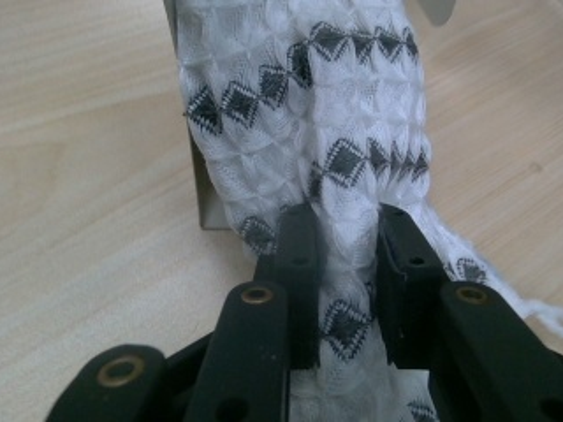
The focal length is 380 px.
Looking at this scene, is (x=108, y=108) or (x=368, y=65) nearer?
(x=368, y=65)

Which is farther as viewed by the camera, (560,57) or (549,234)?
(560,57)

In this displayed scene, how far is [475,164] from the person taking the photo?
0.536 ft

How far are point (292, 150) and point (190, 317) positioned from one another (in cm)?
6.6

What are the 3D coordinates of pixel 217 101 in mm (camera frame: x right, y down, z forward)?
(-16, -28, 98)

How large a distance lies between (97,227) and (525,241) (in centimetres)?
16.4

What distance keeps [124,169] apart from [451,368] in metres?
0.125

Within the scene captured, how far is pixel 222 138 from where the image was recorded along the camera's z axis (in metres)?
0.100

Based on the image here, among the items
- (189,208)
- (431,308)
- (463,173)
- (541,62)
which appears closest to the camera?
(431,308)

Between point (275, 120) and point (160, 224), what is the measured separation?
0.063 m

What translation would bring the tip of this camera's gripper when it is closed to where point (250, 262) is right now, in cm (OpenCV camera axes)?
(-2.7, 1.0, 1.8)

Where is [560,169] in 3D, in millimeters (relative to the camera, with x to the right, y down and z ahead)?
(129, -19, 168)

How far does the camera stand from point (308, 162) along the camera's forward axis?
94 millimetres

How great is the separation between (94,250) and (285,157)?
0.250ft

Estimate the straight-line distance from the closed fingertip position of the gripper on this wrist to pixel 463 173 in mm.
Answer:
82

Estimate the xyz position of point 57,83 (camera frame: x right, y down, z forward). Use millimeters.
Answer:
(-88, -50, 155)

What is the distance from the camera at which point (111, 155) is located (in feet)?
0.476

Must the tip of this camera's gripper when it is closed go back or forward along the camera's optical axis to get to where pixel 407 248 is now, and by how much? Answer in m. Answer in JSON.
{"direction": "back", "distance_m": 0.033}

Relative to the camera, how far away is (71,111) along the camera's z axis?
0.150 metres

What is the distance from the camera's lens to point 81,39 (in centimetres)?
16.4

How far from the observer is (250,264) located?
0.429 ft

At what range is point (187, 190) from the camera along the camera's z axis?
143 mm

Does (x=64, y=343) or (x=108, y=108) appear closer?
(x=64, y=343)

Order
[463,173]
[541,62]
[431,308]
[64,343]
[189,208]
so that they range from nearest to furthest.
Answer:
[431,308] → [64,343] → [189,208] → [463,173] → [541,62]

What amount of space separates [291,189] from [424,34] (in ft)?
0.467

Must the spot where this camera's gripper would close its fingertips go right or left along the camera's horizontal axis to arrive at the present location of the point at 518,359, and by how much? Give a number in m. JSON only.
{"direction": "right", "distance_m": 0.017}

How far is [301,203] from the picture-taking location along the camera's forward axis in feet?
0.332
